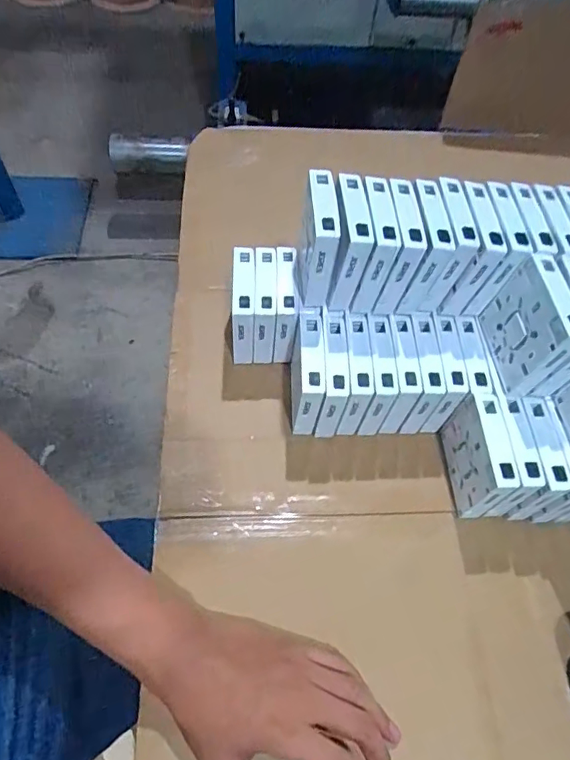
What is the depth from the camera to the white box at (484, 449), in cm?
46.2
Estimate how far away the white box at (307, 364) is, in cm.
49.5
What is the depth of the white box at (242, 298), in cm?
52.7
